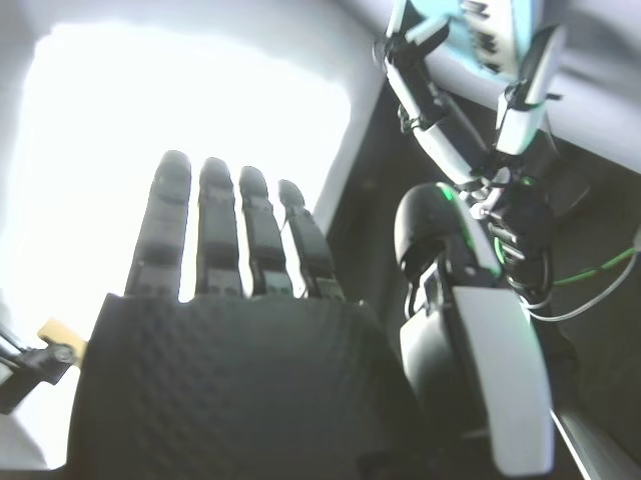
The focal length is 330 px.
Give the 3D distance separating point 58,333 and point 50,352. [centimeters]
Straight line: 2 centimetres.
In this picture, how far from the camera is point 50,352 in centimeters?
29 centimetres or so.
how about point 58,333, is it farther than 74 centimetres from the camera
no
